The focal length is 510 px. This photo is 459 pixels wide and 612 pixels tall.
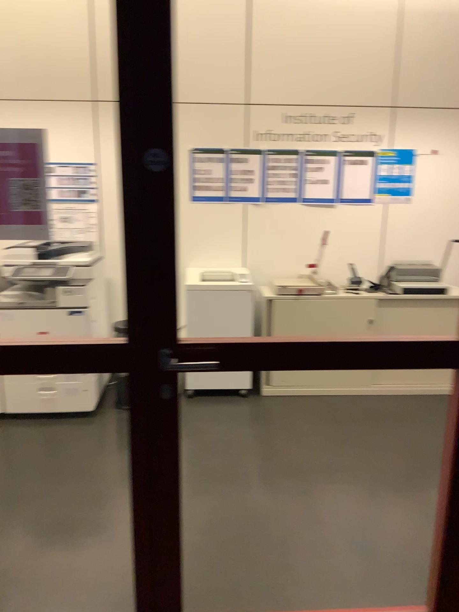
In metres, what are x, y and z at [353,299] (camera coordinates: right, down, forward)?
(0.94, 0.00, 3.79)

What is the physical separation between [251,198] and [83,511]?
2555mm

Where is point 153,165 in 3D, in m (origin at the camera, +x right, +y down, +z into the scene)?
(-0.20, -0.36, 1.37)

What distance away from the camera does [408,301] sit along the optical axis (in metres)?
3.80

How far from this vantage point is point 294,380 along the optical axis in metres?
3.84

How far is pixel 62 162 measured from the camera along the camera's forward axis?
372 centimetres

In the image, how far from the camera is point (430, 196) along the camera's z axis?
13.4 feet

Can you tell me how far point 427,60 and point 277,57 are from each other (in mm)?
1159

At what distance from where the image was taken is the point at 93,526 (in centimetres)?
233

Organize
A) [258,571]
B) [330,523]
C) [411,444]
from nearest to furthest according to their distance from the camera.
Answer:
[258,571], [330,523], [411,444]

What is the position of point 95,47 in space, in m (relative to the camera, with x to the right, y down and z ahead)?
(-0.96, -1.81, 3.65)

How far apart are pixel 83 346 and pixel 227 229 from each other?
8.82ft

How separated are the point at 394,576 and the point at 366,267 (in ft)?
8.53

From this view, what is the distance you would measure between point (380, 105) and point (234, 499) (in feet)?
10.1

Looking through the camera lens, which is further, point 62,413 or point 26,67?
point 26,67

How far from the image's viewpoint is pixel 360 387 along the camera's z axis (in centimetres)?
389

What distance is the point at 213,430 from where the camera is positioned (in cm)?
332

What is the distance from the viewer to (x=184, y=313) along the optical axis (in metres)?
3.70

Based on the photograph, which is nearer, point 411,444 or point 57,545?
point 57,545

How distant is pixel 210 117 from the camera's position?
385 centimetres

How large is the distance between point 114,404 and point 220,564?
166 centimetres

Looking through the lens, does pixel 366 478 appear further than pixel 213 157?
No

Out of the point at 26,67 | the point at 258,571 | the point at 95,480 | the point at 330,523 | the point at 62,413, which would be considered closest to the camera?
the point at 258,571
